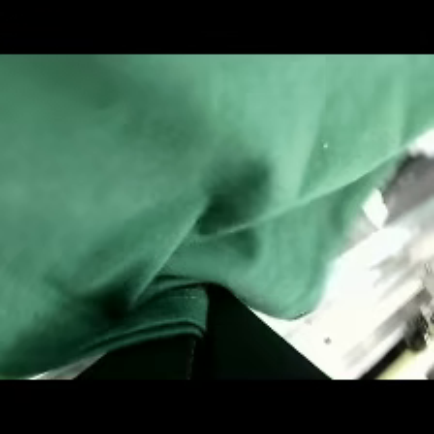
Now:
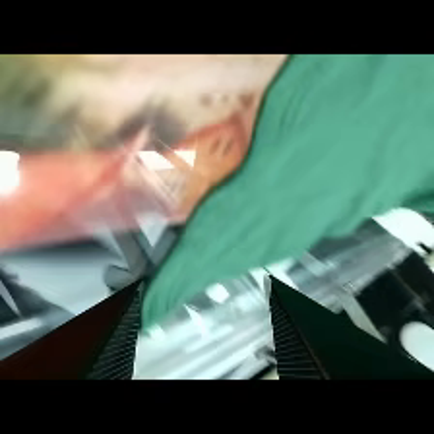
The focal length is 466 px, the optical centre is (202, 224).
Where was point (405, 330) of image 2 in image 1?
out of view
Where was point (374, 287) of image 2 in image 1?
out of view
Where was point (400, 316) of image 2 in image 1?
out of view
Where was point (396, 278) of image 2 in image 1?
out of view
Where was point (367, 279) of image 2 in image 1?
out of view
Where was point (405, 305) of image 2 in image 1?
out of view
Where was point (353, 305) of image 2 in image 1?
out of view
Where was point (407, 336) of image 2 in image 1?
out of view
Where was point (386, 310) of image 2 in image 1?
out of view
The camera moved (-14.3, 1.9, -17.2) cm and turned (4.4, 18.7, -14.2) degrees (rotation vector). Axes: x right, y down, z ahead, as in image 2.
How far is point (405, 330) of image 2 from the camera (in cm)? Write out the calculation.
Match in image 1: out of view, so can't triangulate
Estimated depth: about 72.8 cm
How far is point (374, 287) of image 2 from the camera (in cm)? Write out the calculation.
Match in image 1: out of view, so can't triangulate
Estimated depth: about 74.7 cm
